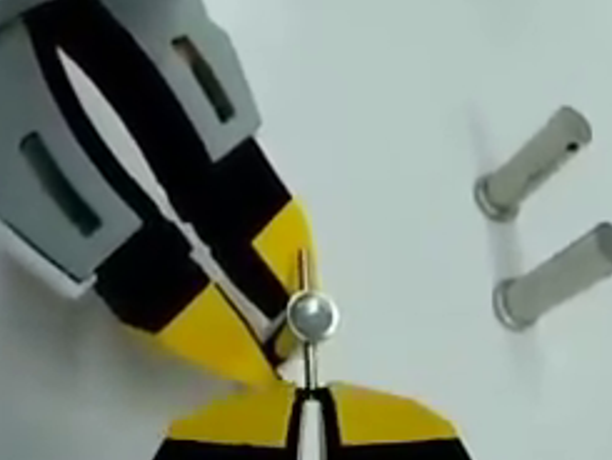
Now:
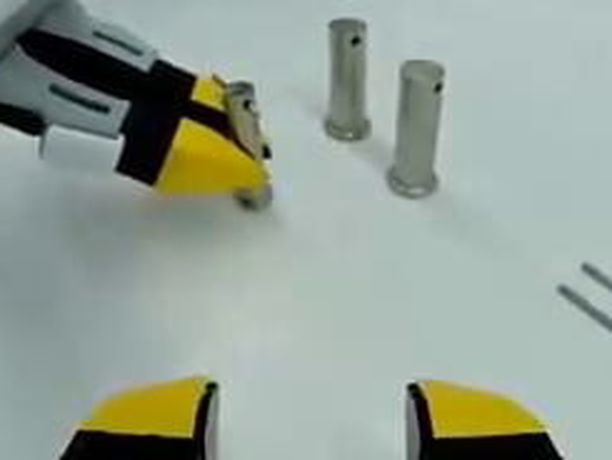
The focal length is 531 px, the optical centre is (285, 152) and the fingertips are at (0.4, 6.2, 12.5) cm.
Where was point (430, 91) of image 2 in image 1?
[602, 262]
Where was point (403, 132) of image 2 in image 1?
[547, 269]
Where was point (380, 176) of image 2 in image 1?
[493, 279]
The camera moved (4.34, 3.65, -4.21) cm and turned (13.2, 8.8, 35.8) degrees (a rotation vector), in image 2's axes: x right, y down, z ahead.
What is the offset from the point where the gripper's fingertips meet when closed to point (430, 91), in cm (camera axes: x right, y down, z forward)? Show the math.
Same point in image 1: (602, 262)
Lens distortion: too large to triangulate
Estimated depth ≈ 21.7 cm
Right of the camera ≈ 6.1 cm
Down from the camera ≈ -2.6 cm
From the fingertips = (right, down, depth) − fingertips = (6.1, -2.6, 21.7) − (0.4, 6.2, 12.5) = (5.7, -8.8, 9.2) cm
Would closing now pinch that exact spot? no
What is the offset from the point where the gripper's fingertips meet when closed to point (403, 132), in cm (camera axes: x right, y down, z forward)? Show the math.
Same point in image 1: (547, 269)
Lens distortion: too large to triangulate
Estimated depth ≈ 23.6 cm
Right of the camera ≈ 5.4 cm
Down from the camera ≈ -0.9 cm
From the fingertips = (right, down, depth) − fingertips = (5.4, -0.9, 23.6) − (0.4, 6.2, 12.5) = (5.0, -7.1, 11.1) cm
Would closing now pinch that exact spot? no
